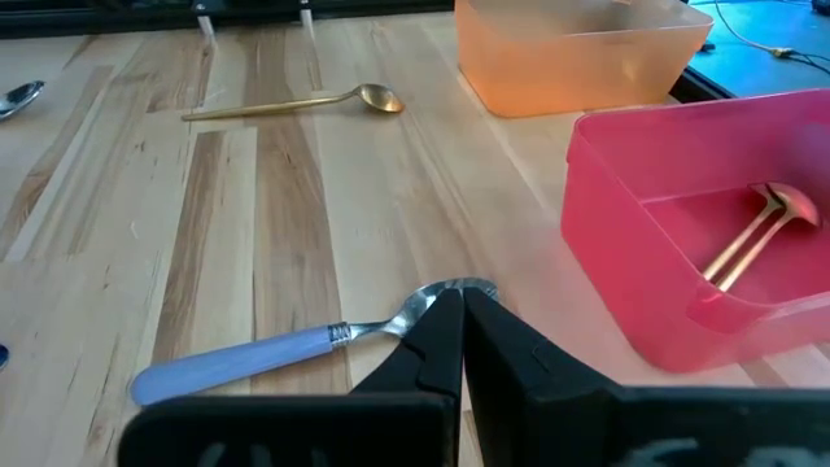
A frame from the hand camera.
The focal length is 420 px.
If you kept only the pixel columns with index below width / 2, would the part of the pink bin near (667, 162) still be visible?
no
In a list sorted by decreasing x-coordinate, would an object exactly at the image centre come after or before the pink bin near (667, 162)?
after
